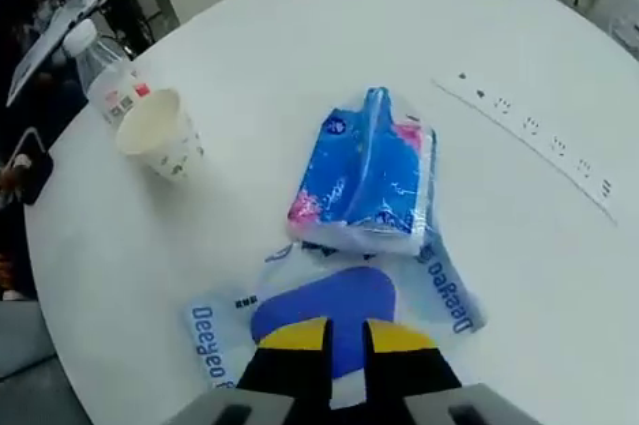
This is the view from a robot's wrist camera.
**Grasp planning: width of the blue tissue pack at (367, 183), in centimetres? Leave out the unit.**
10.6

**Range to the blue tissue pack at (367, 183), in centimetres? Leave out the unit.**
20.3

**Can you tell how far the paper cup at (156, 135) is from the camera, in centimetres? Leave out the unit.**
19.5

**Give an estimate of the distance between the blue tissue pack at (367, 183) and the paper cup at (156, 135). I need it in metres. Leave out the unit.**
0.176

